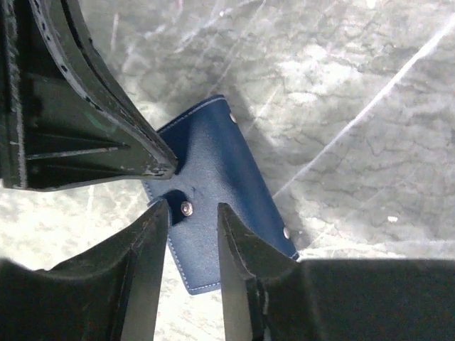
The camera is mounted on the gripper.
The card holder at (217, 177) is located 37 mm from the end effector's fingertips.
